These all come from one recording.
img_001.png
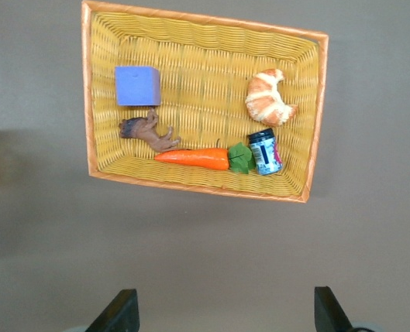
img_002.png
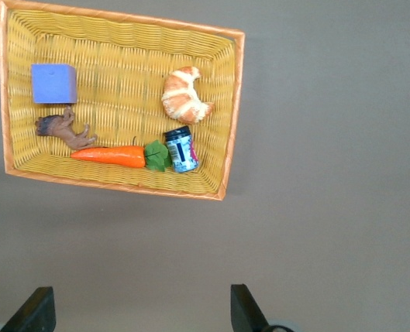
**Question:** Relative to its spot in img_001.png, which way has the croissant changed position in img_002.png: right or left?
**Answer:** left

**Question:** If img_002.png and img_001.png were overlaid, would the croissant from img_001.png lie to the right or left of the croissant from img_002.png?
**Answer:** right

